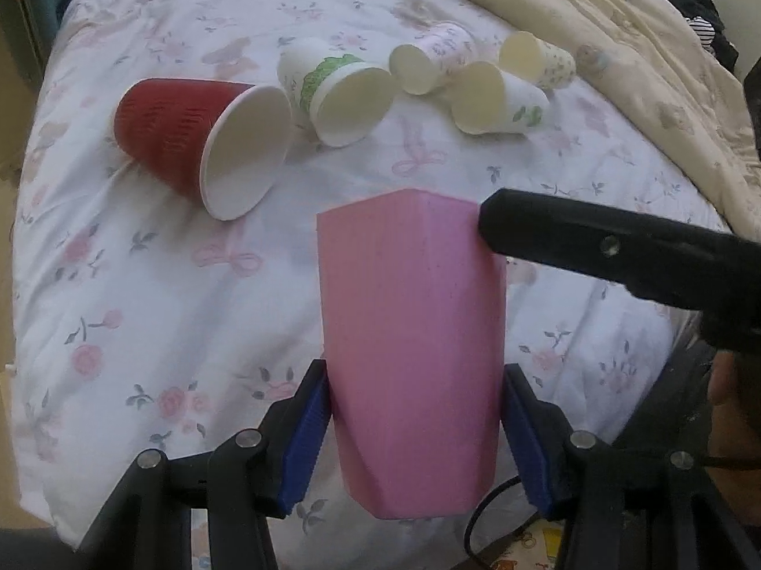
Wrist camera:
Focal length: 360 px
The side of the image the red cup seen at (214, 139) must move toward to reach the pink cup seen at (413, 288) is the right.
Vertical direction in the photo, the pink cup seen at (413, 288) to the red cup seen at (214, 139): up.
the depth move for the pink cup seen at (413, 288) to reach the red cup seen at (214, 139), relative to the camera, is farther
